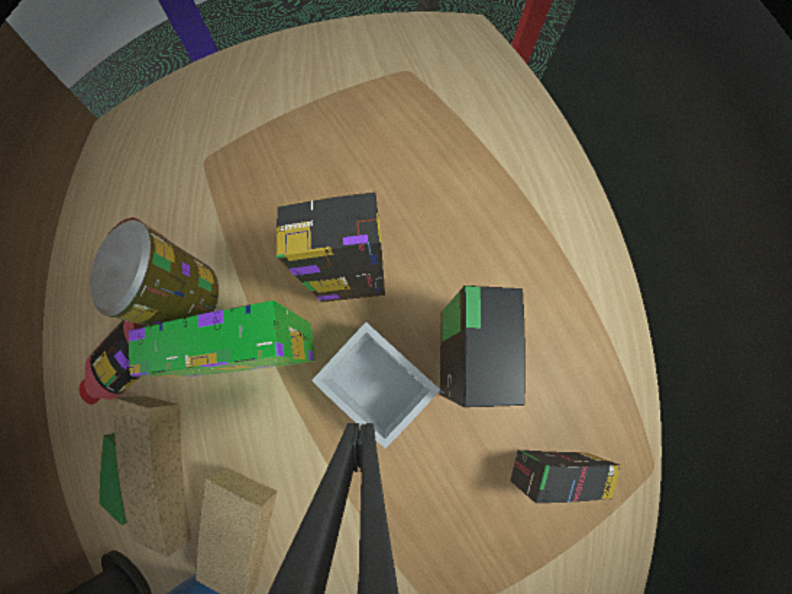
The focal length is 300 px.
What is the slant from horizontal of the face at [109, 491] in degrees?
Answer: 0
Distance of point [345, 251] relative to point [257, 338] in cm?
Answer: 7.2
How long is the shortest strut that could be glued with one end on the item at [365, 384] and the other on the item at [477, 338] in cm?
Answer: 0.7
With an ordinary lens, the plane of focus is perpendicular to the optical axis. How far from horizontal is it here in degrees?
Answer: 14
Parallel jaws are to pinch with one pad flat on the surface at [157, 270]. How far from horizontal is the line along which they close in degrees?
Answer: 0
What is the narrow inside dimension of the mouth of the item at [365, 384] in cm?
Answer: 4.7
